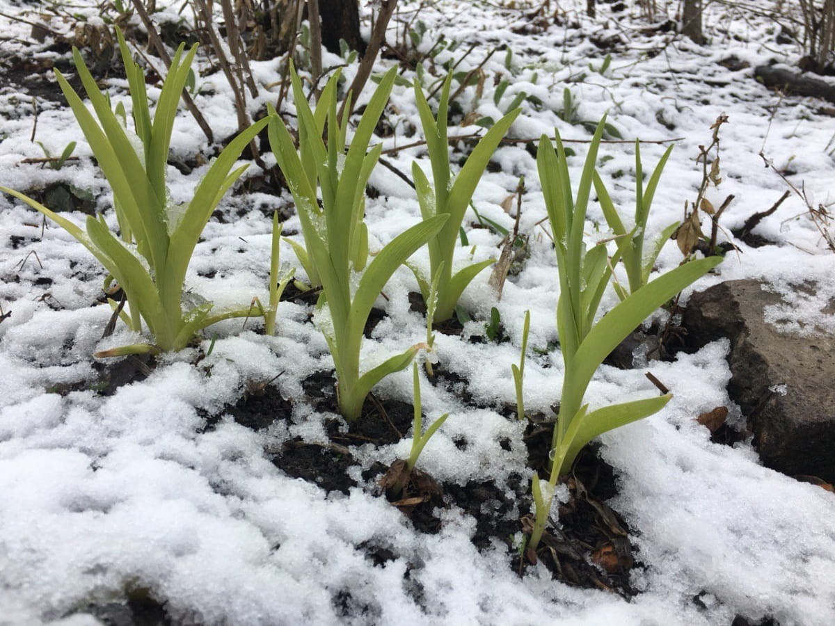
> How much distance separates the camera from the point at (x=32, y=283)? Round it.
I'd estimate 49 centimeters.
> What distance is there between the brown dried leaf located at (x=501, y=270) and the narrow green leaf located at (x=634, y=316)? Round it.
Looks like 22 centimeters.
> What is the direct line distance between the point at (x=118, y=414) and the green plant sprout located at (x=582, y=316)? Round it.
It's about 28 centimeters.
